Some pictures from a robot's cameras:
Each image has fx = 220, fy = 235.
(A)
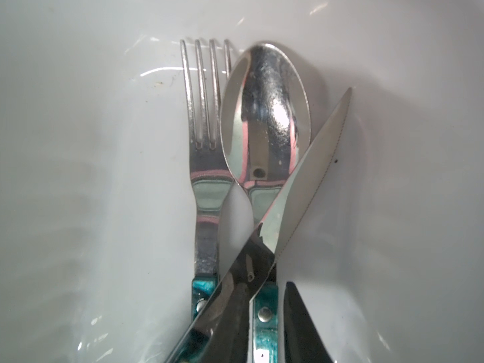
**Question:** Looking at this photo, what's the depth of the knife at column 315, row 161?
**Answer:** 9.7 cm

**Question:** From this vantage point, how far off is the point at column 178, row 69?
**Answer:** 11.3 cm

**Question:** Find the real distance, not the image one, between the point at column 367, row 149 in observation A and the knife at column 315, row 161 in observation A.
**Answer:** 2.9 cm

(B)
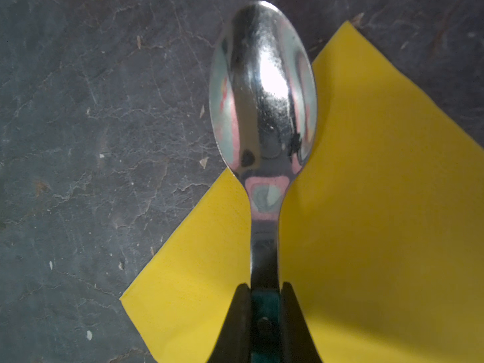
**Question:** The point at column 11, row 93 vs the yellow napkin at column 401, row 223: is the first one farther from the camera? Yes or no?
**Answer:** yes

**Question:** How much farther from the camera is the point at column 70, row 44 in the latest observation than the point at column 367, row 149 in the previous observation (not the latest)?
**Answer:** 4.9 cm

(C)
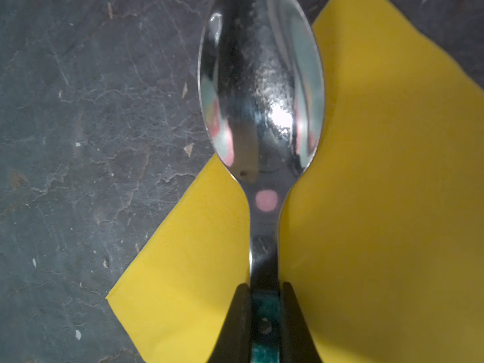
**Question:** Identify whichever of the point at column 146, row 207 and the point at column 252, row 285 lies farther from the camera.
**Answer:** the point at column 146, row 207

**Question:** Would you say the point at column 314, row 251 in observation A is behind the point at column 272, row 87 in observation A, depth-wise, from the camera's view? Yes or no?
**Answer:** yes

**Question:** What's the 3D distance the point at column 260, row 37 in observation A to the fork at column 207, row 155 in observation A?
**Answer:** 5.8 cm

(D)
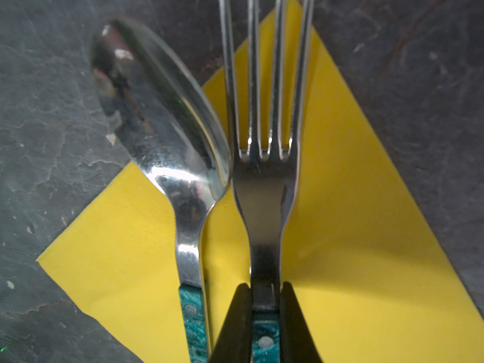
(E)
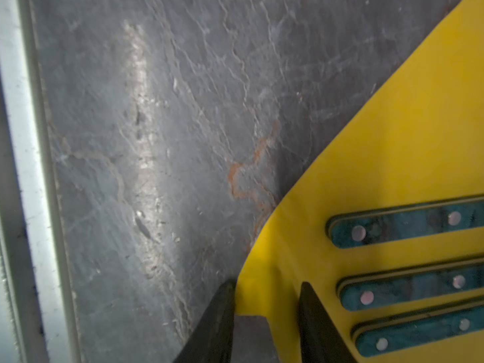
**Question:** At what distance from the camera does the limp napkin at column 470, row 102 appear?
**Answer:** 9.0 cm

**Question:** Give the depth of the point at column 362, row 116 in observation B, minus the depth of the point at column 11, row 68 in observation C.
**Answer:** -6.9 cm

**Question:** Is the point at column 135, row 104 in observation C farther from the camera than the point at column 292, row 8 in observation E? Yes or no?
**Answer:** yes

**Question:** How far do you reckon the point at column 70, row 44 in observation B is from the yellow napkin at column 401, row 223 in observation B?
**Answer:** 20.9 cm

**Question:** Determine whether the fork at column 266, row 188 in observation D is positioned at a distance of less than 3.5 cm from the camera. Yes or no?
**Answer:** no

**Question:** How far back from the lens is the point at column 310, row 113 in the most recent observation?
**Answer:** 9.0 cm

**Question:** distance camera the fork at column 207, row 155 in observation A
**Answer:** 11.1 cm

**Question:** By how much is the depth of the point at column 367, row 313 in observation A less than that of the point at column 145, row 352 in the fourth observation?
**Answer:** 5.6 cm

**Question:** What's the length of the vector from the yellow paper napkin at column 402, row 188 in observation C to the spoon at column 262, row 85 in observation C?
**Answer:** 5.7 cm

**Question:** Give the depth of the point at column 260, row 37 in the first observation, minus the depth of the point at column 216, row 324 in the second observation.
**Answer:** -2.7 cm

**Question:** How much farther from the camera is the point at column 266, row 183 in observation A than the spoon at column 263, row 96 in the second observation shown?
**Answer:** 2.1 cm

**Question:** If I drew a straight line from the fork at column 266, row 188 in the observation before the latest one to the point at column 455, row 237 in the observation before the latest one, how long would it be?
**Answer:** 7.0 cm

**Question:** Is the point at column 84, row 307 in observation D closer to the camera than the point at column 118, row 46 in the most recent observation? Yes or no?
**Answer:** no

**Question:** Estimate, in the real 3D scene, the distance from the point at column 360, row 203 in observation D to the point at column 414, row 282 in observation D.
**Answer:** 4.1 cm

